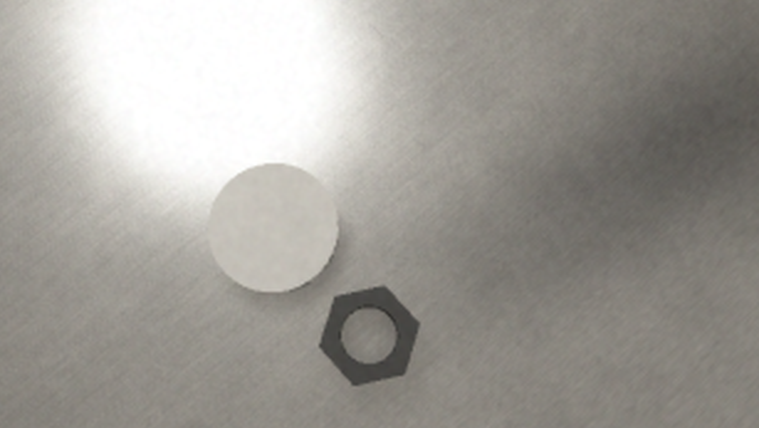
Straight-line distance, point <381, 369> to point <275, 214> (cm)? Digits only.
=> 8.2
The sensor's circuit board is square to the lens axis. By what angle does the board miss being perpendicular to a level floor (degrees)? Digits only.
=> 81
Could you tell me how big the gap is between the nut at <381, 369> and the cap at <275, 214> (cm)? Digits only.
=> 1.3
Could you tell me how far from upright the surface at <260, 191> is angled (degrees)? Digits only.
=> 90
